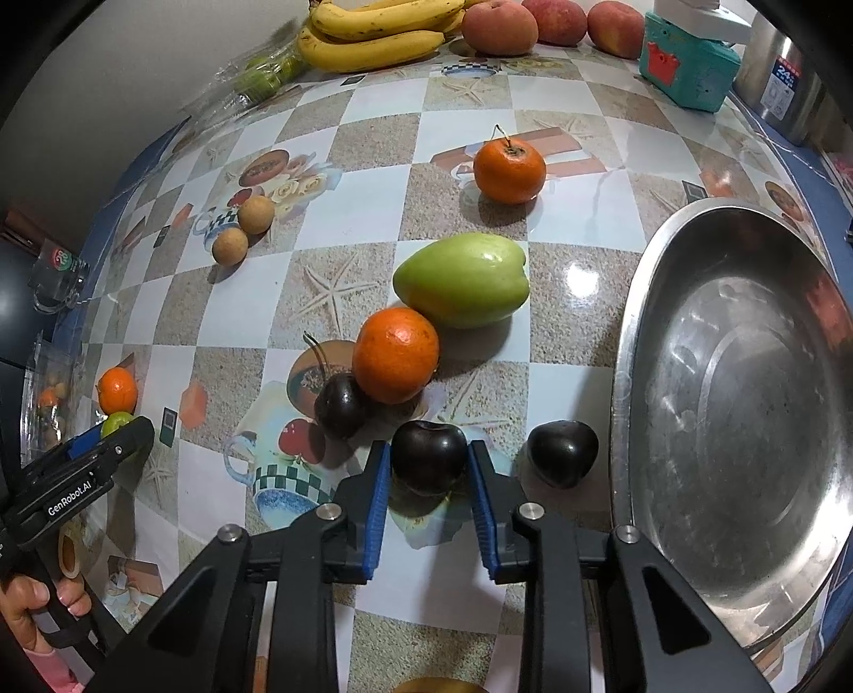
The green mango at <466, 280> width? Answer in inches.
2.0 in.
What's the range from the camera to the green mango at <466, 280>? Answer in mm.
114 mm.
